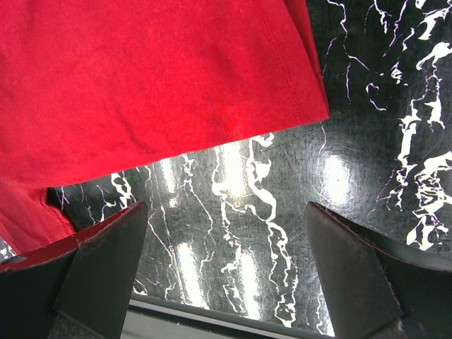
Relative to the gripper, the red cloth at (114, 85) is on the left.
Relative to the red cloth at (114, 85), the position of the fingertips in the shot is lower.
